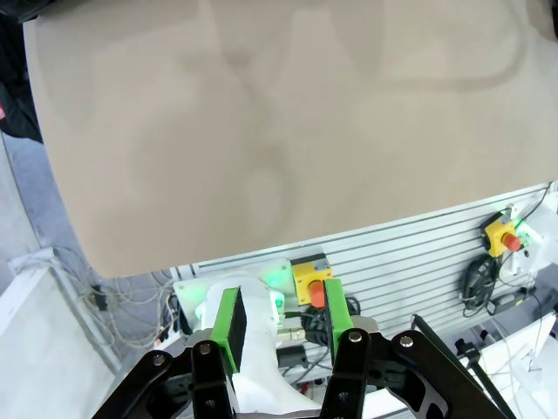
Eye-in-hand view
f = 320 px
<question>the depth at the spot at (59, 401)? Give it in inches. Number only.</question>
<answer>43.9</answer>
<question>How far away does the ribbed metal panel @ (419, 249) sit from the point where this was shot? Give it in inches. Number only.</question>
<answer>26.7</answer>
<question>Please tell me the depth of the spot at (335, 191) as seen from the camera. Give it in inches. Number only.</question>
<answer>17.1</answer>
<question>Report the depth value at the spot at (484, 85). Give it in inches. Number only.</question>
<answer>15.6</answer>
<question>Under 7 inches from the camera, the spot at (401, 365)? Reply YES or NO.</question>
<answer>YES</answer>
